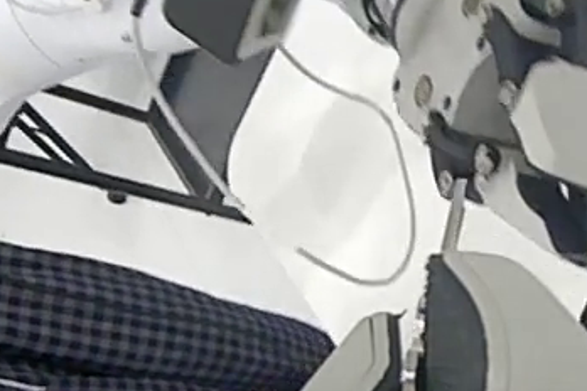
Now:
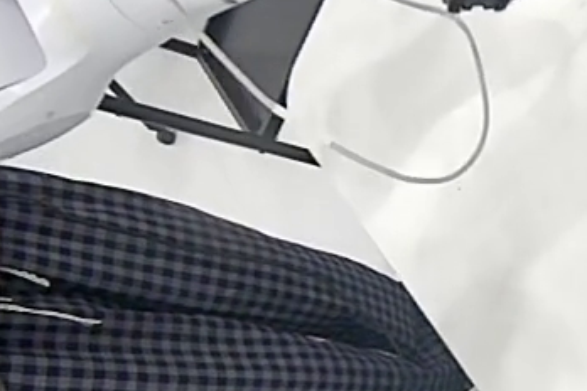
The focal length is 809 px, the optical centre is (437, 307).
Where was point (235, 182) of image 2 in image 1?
[182, 245]
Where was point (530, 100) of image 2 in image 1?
hidden
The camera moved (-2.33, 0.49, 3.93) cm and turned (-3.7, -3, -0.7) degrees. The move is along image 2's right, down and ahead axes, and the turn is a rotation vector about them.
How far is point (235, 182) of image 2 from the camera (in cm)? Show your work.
Same point in image 1: (182, 245)
Lens distortion: small
Corrected for the turn = (182, 245) rotated by (3.7, 3, 0.7) degrees = (227, 191)
Shift in y = 191 - 182 = 9 px, too small to triangulate
Estimated depth ≈ 219.0 cm
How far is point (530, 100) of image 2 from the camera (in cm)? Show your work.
Same point in image 1: hidden, so can't triangulate
Estimated depth ≈ 56.7 cm
